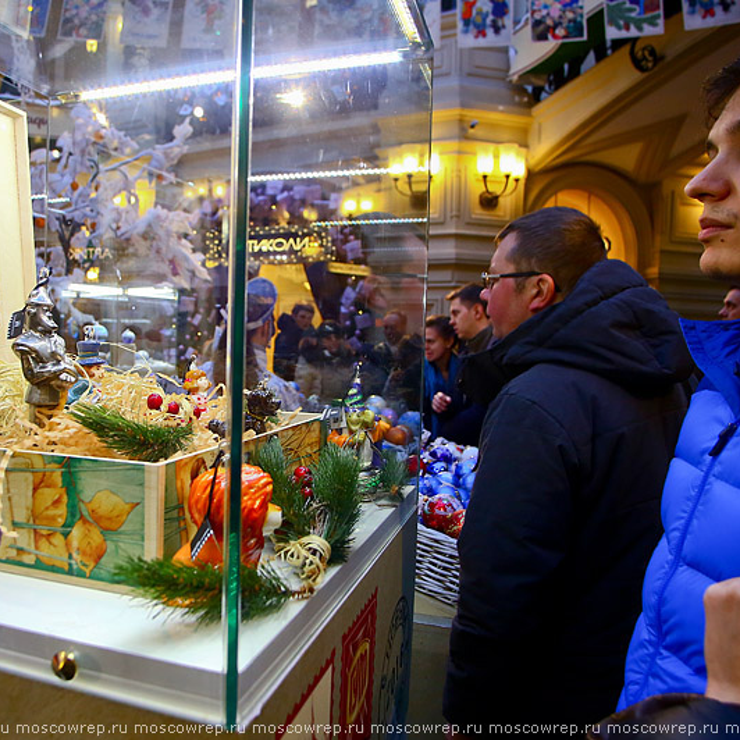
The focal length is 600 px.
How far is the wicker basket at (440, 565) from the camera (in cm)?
155.8
